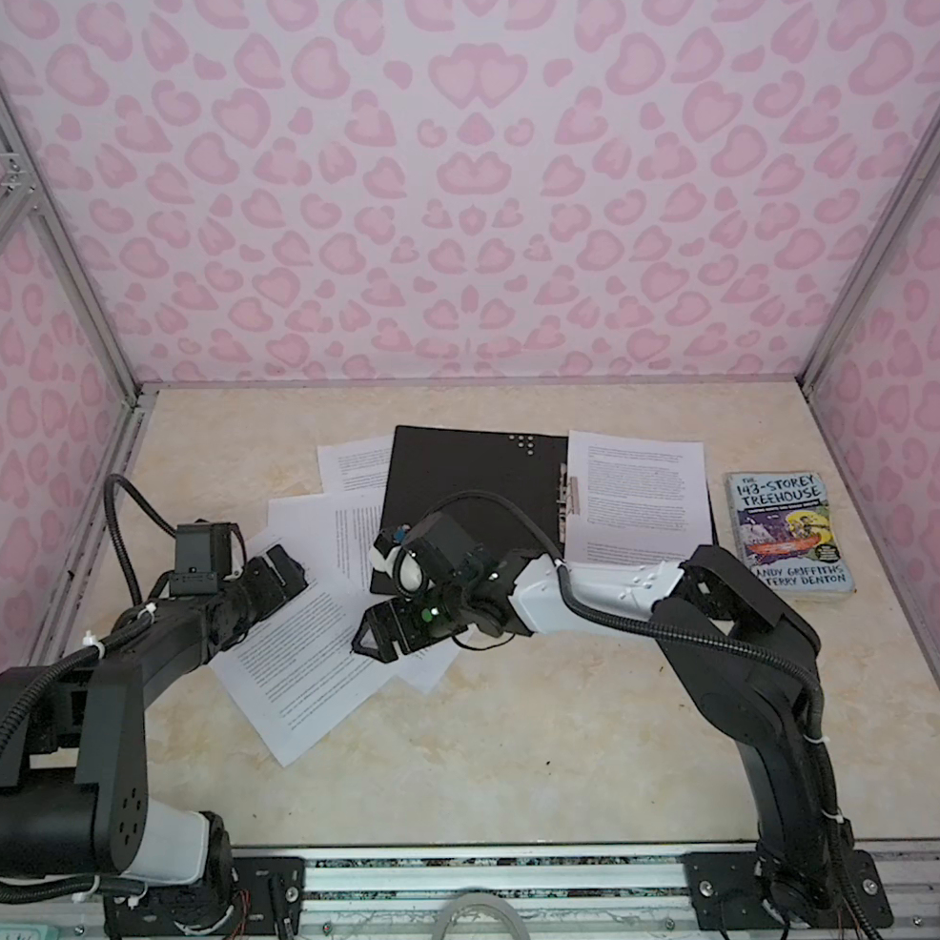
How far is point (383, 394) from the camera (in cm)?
123.4
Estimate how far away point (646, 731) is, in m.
0.861
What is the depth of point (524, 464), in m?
1.123
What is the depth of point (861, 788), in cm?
82.1
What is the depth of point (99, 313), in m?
1.132
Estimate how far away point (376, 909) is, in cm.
74.4
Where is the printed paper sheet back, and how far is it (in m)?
(349, 463), 1.129 m
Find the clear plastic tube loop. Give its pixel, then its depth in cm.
(448, 913), 74.2 cm
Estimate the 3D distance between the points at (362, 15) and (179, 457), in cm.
69.2
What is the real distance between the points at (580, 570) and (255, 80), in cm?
71.4
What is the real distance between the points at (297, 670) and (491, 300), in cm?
62.6
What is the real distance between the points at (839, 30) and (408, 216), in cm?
57.5
